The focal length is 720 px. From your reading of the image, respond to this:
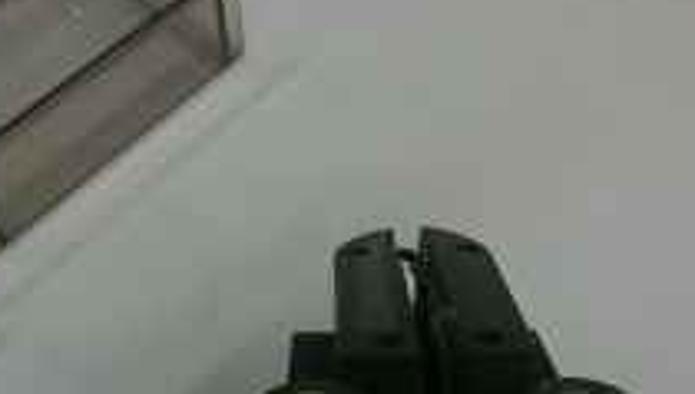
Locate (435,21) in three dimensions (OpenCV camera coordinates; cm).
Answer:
(2.5, -4.9, 20.9)

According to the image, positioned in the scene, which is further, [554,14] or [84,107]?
[554,14]

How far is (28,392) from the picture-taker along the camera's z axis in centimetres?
14.6

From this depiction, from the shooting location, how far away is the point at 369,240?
0.361 feet

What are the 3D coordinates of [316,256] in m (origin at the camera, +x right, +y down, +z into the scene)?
(-0.007, 0.014, 0.166)

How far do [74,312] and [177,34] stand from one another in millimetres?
67

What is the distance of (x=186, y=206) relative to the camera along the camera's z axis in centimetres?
17.2

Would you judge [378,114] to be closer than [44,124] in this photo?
No

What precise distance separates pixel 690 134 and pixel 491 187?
0.06 metres

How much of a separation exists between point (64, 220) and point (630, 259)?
134 millimetres

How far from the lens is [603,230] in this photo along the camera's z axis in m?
0.17

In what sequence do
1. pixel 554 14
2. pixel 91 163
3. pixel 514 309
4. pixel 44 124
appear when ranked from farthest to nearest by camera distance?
pixel 554 14, pixel 91 163, pixel 44 124, pixel 514 309

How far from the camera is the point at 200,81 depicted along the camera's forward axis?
0.621 feet

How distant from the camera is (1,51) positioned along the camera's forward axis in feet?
0.64

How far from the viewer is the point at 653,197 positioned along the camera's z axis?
0.18 m

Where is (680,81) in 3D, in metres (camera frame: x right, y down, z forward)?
(0.090, -0.031, 0.200)

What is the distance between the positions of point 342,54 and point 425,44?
0.076ft

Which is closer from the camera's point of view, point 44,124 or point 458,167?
point 44,124

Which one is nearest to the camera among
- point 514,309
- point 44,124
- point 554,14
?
point 514,309

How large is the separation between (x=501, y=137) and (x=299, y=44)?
0.06 meters

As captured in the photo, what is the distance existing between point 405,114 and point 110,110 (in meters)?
0.07

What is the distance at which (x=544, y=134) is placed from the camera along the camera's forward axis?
0.19m

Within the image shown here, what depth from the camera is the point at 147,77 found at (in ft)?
0.56
